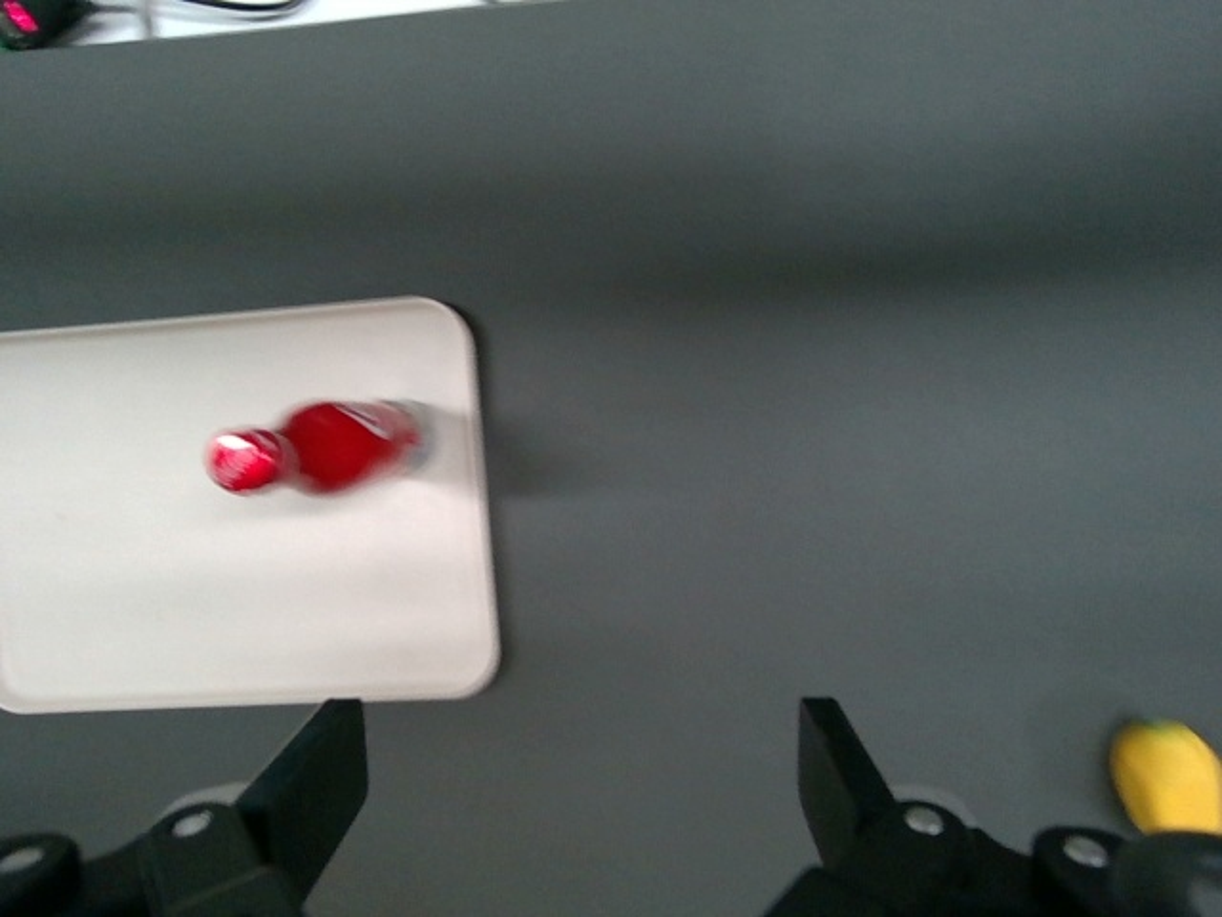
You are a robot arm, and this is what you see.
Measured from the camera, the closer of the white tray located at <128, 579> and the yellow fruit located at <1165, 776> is the yellow fruit.
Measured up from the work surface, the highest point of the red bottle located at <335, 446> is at 6.6 in.
